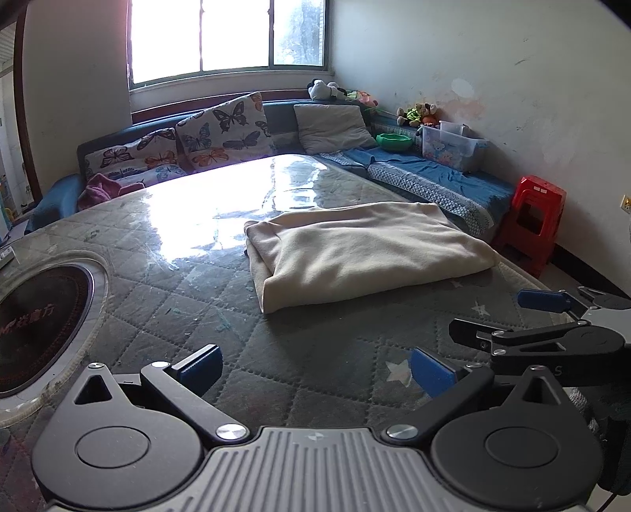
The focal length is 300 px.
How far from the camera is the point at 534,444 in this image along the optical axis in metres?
0.04

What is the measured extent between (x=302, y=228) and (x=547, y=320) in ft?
1.00

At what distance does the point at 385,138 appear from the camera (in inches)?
74.69

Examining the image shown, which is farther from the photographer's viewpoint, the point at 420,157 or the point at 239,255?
the point at 420,157

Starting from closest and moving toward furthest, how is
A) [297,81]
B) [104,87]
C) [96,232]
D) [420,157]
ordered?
1. [96,232]
2. [104,87]
3. [420,157]
4. [297,81]

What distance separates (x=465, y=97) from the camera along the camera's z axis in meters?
1.64

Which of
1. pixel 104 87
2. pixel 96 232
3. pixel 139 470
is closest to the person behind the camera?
pixel 139 470

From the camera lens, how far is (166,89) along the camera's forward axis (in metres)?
1.87

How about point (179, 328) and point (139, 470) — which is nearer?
point (139, 470)

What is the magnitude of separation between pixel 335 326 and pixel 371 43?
114.40 inches

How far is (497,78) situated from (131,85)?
2.85 meters

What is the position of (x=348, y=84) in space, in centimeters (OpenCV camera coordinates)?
(31.8, -198.1, 251.7)

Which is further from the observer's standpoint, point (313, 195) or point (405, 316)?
point (313, 195)

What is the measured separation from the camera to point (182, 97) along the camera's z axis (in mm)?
1988

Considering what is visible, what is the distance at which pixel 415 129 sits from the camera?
1.93 m

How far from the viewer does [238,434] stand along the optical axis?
0.201 feet

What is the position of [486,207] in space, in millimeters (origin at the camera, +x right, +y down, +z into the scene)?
(863, -360, 1289)

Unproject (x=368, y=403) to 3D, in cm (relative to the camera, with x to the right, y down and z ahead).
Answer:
(3.6, 8.8, 19.2)

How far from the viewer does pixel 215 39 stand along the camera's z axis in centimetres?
191.4

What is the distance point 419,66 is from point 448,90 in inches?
13.86

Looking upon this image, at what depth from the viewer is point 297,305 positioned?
0.26m

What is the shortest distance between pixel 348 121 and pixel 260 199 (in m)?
1.96

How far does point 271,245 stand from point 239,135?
171.1 centimetres
